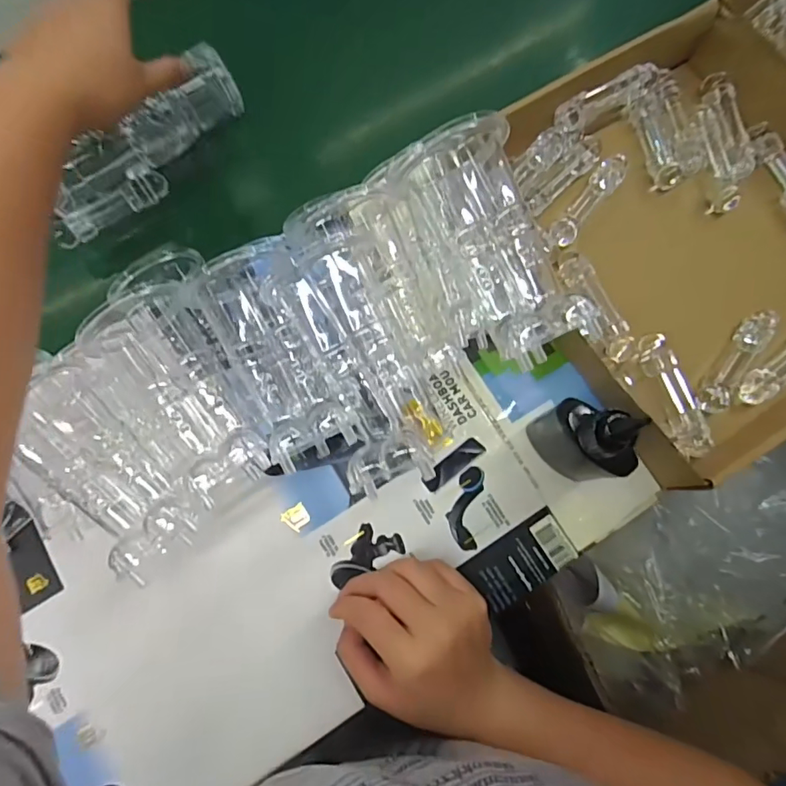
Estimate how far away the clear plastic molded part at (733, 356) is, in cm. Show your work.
Edge pixels: (769, 311), (706, 414)
True size ≈ 9.4 cm
Apparent size = √((769 - 706)² + (414 - 311)²) = 121 px
Focal length ≈ 500 px
Distance = focal length × true size / apparent size = 500 × 9.4 / 121 = 38.8 cm
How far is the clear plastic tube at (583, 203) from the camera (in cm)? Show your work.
Edge pixels: (624, 156), (550, 248)
True size ≈ 9.9 cm
Apparent size = √((624 - 550)² + (248 - 156)²) = 118 px
Distance = focal length × true size / apparent size = 500 × 9.9 / 118 = 41.9 cm
